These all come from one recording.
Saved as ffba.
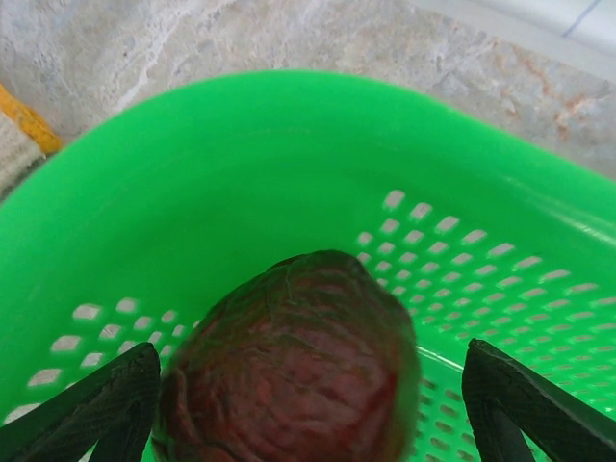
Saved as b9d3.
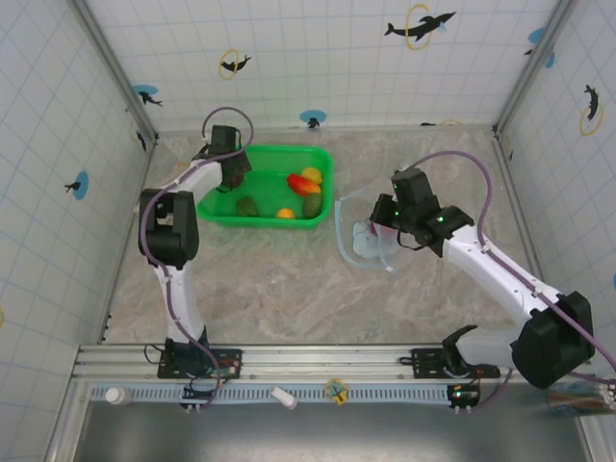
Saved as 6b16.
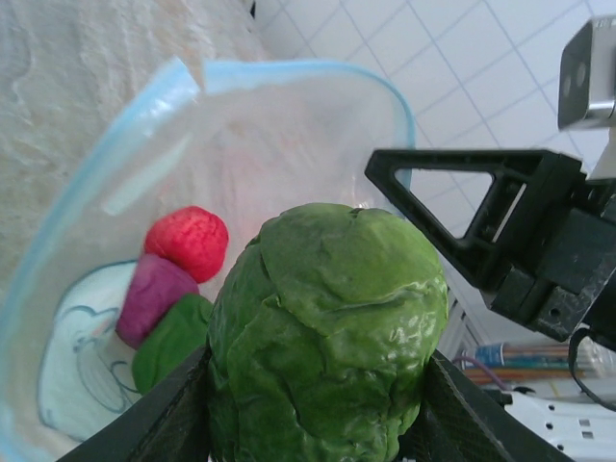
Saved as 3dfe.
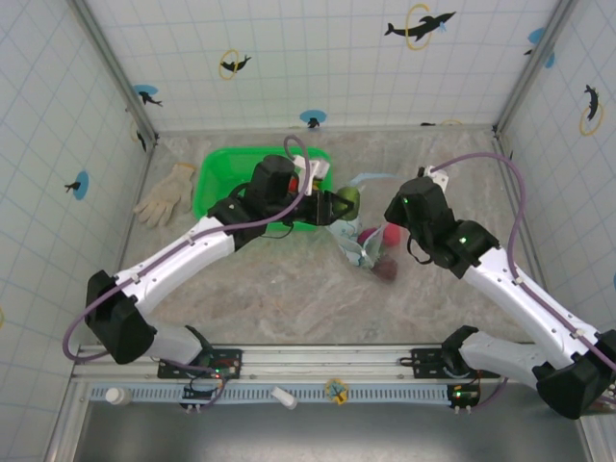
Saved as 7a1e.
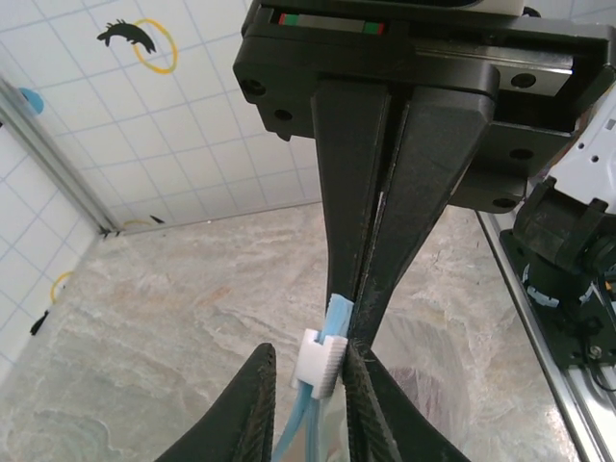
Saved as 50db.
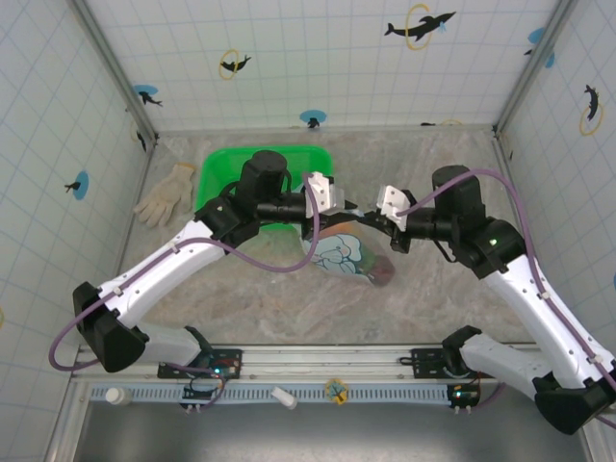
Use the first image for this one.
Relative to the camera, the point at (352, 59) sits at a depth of 19.8 centimeters.
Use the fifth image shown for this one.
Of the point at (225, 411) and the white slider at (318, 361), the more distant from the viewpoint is the white slider at (318, 361).
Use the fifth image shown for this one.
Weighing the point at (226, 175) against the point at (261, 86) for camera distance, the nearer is the point at (261, 86).
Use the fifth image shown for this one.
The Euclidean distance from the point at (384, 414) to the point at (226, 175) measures 71.4 centimeters.
